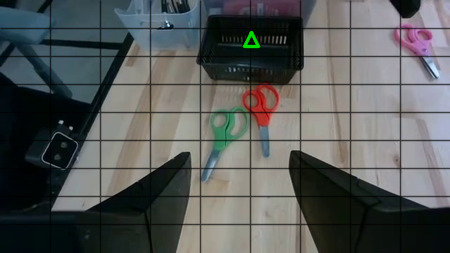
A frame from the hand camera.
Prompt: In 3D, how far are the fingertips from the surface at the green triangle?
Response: The distance from the fingertips to the surface at the green triangle is 34.8 cm.

